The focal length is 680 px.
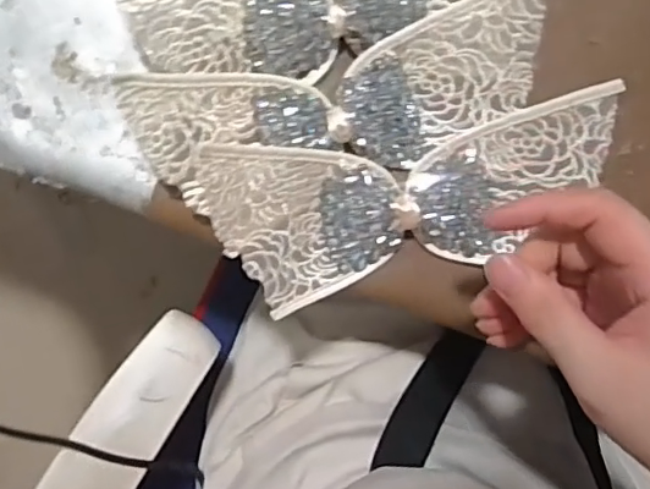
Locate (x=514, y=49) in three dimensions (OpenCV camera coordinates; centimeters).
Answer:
(9.5, -9.8, 34.1)

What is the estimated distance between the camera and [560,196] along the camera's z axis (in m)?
0.26

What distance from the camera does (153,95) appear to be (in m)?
0.33

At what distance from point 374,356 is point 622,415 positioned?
0.25m

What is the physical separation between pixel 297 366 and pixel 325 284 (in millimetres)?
152

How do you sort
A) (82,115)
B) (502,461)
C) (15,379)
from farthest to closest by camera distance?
(15,379)
(502,461)
(82,115)

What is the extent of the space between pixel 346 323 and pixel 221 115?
0.22 meters

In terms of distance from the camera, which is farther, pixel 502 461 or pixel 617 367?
pixel 502 461

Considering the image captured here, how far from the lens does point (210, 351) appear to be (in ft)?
1.48

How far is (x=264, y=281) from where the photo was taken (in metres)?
0.37

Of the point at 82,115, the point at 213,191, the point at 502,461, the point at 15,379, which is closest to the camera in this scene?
the point at 213,191

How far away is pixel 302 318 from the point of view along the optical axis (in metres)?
0.53

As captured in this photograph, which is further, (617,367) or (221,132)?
(221,132)

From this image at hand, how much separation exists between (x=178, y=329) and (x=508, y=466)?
0.23 meters

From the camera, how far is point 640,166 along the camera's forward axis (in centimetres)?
37.8

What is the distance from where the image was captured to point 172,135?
0.34 meters

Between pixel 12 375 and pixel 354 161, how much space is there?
96.4 centimetres

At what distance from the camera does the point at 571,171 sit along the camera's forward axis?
35.4cm

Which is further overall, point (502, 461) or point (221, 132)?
point (502, 461)

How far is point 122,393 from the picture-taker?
43.5cm

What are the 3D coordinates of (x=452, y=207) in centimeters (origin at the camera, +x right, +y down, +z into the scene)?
(6.7, -2.0, 35.8)

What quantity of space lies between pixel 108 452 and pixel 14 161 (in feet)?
0.62

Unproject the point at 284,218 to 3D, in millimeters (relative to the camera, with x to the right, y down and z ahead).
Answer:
(-22, -14, 362)
